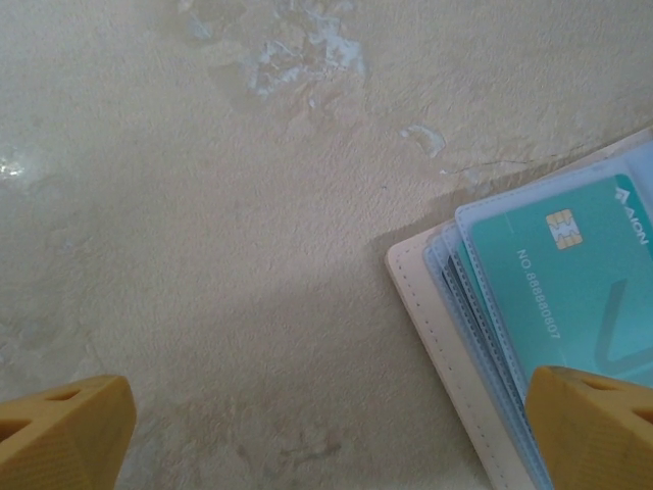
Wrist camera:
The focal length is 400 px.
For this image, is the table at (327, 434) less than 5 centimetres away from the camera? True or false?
false
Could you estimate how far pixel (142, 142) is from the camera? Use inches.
5.4 inches
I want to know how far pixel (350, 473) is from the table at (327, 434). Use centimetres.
1.3 centimetres
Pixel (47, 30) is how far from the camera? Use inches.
5.7 inches
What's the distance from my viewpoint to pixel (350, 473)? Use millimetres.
119 millimetres
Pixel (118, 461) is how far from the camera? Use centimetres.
8.9 centimetres
